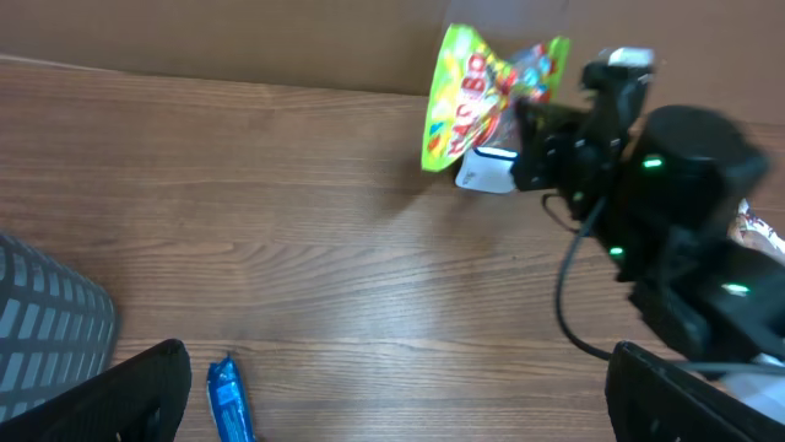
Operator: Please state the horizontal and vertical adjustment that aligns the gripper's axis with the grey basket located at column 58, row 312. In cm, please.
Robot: left 28.4 centimeters / down 14.2 centimeters
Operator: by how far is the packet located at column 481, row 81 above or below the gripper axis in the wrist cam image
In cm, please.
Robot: up 2.2 centimeters
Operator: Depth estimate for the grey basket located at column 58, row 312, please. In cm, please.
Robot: 33.2 centimeters
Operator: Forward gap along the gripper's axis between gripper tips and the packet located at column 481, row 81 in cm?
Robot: 35.9 centimeters
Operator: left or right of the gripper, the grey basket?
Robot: left
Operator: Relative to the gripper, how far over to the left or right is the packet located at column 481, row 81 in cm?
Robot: right 8.7 centimeters
